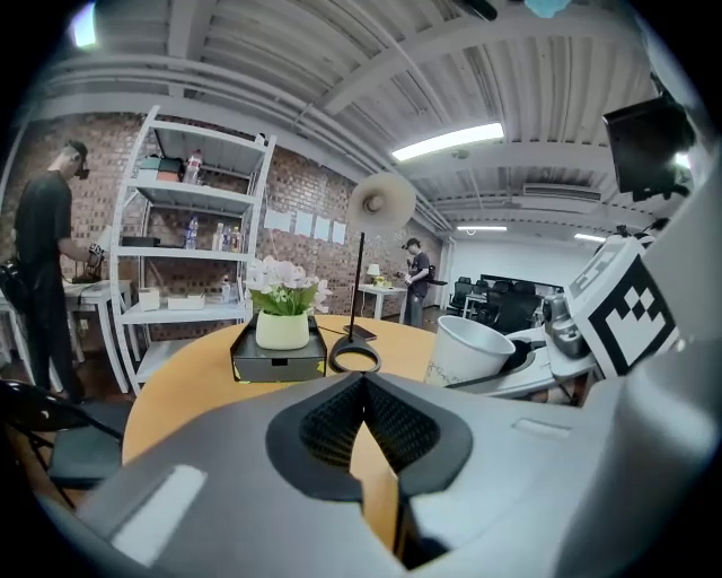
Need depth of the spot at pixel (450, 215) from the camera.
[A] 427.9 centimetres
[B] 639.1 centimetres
[A] 427.9 centimetres
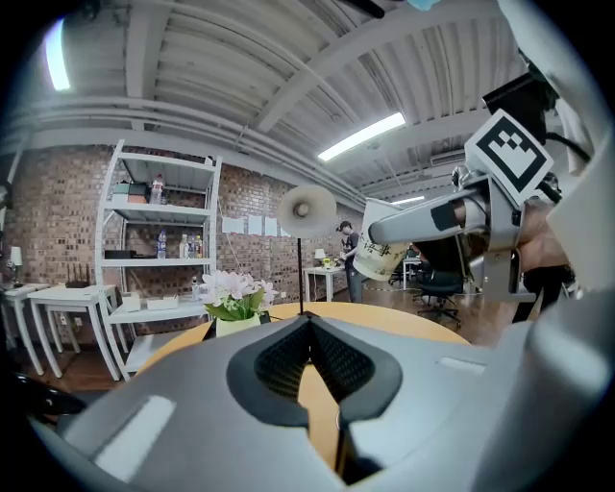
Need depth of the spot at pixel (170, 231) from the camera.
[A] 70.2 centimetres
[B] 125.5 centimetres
[B] 125.5 centimetres
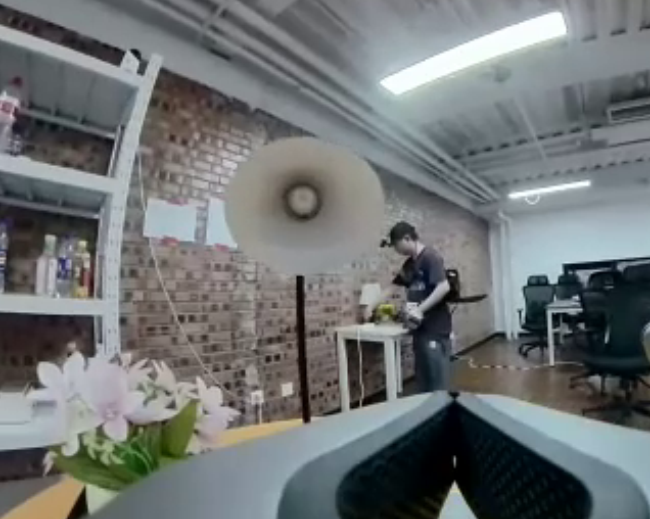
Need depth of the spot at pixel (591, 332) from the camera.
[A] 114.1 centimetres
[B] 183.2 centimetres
[B] 183.2 centimetres
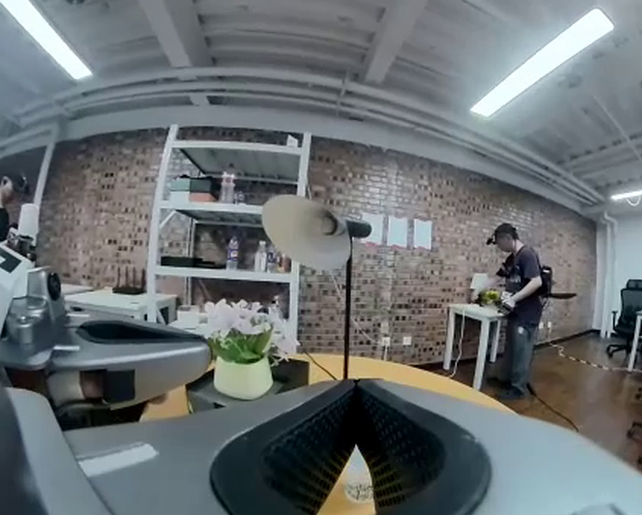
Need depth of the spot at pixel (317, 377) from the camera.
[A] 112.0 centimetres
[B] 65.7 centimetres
[B] 65.7 centimetres
